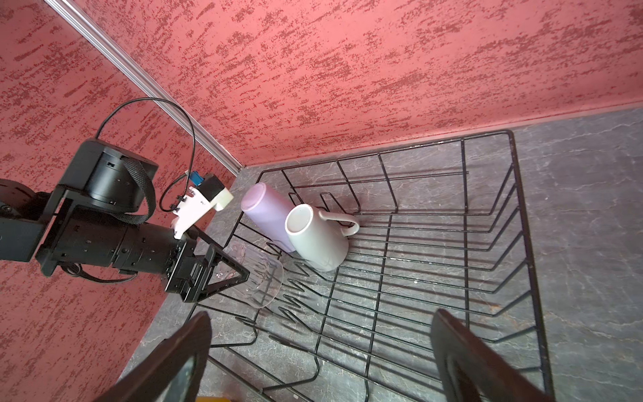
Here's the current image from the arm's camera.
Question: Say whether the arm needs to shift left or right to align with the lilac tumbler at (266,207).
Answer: left

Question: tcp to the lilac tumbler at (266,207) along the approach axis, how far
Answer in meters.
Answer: 0.282

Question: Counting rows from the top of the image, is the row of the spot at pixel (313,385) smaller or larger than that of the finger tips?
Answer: larger

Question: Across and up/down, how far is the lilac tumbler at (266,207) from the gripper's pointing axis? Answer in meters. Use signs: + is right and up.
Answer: -0.092, -0.103

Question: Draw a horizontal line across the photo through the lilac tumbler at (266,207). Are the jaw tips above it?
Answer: no

